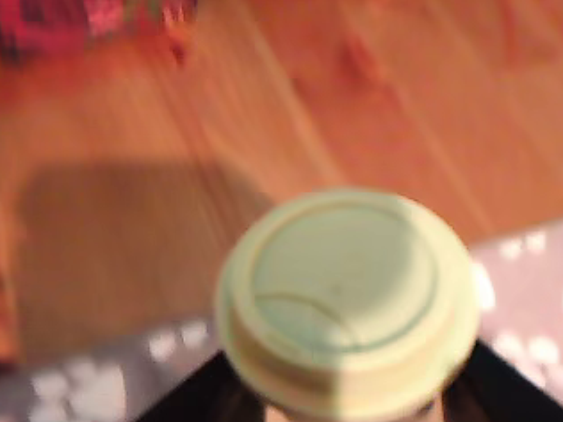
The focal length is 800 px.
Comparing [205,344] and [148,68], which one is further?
[148,68]

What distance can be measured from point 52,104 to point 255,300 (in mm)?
286

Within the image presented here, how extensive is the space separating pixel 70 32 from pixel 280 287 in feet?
0.990

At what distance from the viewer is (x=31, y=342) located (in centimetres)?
29.2

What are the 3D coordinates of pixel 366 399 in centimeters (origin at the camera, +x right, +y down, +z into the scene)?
(1.0, 2.3, 9.9)

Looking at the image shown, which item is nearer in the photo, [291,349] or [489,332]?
[291,349]

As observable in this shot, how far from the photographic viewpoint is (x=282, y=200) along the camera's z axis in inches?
13.25

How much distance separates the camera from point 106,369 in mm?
282

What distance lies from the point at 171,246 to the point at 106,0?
0.128 metres

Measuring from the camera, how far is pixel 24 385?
0.915 feet

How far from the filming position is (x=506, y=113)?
375 millimetres

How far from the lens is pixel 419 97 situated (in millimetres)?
380

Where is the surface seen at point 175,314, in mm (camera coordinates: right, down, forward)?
(-39, 38, 301)

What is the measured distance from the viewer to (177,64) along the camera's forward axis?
1.267 ft

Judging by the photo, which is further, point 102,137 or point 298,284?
point 102,137

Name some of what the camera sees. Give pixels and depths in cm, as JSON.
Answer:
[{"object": "pale cream coffee capsule", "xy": [346, 300], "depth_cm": 10.4}]

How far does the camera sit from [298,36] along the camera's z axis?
403mm

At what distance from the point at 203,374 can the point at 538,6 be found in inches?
14.76
